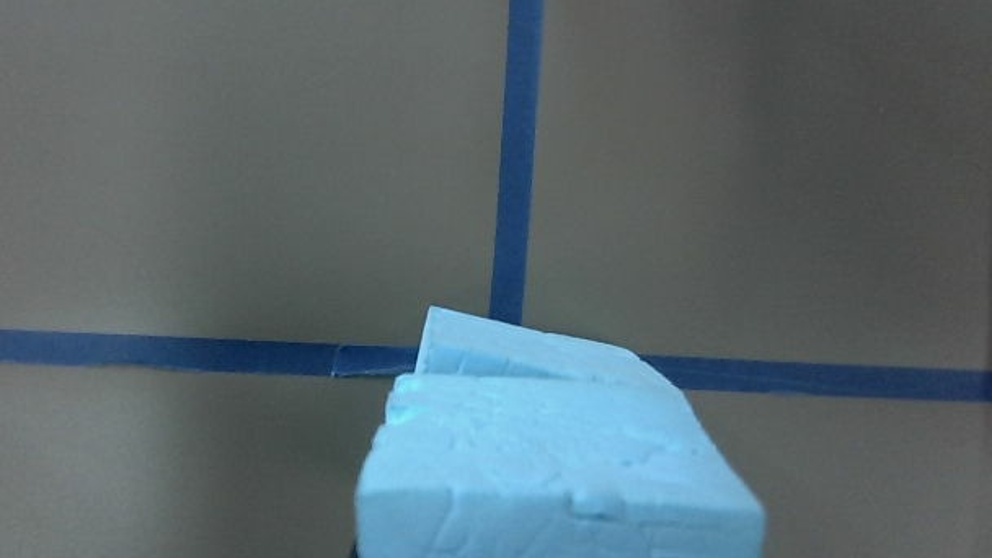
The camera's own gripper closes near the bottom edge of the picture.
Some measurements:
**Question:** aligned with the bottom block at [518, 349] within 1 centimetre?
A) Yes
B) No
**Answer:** B

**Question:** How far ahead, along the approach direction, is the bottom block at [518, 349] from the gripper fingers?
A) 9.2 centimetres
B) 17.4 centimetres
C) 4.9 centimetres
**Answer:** C

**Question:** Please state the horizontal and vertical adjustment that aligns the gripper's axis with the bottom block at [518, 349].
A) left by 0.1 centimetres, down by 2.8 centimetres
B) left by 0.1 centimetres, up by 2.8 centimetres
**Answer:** B

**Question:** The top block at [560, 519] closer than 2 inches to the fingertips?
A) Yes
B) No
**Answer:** A

